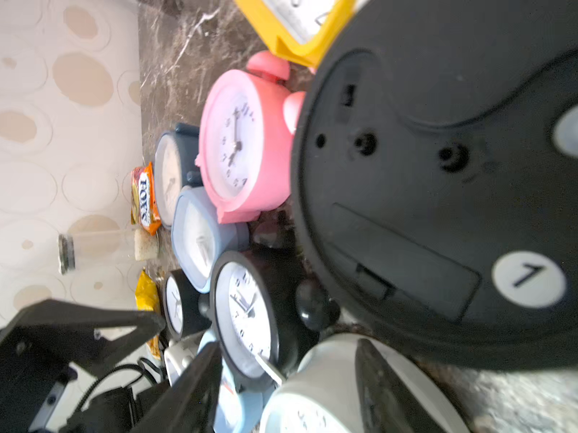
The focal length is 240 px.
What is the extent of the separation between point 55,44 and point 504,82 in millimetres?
760

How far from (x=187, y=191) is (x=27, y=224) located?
51.0 centimetres

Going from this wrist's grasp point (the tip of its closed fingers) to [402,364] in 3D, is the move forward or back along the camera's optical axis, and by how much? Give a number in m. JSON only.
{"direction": "forward", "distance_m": 0.036}

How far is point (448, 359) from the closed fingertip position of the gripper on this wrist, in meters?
0.054

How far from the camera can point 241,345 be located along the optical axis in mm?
223

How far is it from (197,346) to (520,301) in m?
0.356

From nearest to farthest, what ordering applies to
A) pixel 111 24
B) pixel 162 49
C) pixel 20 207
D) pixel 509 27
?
pixel 509 27 < pixel 162 49 < pixel 20 207 < pixel 111 24

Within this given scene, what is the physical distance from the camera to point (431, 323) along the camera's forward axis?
3.20 inches

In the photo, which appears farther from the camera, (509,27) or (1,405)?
(1,405)

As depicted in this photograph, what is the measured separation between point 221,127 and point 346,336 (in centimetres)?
19.6

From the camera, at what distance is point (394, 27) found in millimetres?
84

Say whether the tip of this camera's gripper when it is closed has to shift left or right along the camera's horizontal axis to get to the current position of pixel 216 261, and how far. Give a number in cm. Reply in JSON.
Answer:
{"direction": "left", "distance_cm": 6.6}

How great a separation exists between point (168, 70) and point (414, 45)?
441 mm

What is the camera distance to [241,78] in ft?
0.575

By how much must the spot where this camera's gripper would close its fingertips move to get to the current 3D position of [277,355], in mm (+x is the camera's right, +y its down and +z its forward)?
(-8, 38, 69)

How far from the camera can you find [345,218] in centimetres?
10.3

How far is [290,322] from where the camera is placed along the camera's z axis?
168mm

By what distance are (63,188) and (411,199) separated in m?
0.708

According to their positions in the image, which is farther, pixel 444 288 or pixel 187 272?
pixel 187 272

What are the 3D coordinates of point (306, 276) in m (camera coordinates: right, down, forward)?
(0.013, 0.044, 0.190)

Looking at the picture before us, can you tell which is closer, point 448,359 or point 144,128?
point 448,359

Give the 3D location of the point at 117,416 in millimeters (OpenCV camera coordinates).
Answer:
(-255, 276, 359)

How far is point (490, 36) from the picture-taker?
0.065 m

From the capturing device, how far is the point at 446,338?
0.077 meters

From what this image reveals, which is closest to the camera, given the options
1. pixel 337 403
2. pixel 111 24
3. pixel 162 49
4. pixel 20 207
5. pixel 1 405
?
pixel 337 403

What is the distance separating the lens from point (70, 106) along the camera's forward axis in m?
0.525

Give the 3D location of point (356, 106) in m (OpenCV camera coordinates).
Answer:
(0.026, -0.041, 0.096)
